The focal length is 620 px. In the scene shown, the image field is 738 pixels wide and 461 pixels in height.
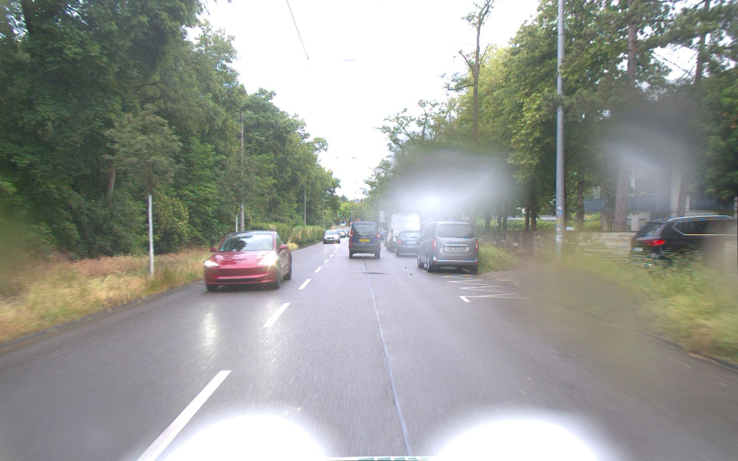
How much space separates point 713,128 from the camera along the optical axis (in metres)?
13.7

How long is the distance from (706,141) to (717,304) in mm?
7052

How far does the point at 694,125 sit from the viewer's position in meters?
14.6

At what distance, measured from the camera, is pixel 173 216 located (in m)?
36.5

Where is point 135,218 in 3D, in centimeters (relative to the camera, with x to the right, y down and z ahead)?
(-1113, -38, 2882)

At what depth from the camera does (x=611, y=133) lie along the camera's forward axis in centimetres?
2535

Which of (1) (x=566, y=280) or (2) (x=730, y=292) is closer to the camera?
(2) (x=730, y=292)

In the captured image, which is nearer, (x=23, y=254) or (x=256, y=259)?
(x=256, y=259)

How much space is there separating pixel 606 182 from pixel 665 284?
15903mm

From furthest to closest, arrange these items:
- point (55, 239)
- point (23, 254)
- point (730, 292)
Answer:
point (55, 239), point (23, 254), point (730, 292)

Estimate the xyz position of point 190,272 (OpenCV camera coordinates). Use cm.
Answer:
(-560, 131, 1879)

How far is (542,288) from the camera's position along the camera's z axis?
16.3 m

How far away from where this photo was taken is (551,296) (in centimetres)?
1433

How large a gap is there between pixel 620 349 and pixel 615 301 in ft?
12.3

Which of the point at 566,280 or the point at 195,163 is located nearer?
the point at 566,280

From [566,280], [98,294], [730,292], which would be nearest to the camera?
[730,292]

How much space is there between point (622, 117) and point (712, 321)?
1421 cm

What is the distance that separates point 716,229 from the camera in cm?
1701

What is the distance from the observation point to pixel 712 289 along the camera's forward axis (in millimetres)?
9710

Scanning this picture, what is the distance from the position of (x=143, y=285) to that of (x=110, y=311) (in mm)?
2168

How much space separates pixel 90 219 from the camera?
1029 inches

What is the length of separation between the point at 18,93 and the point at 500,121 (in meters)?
20.5

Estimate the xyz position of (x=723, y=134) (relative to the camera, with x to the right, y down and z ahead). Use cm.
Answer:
(761, -192, 1354)
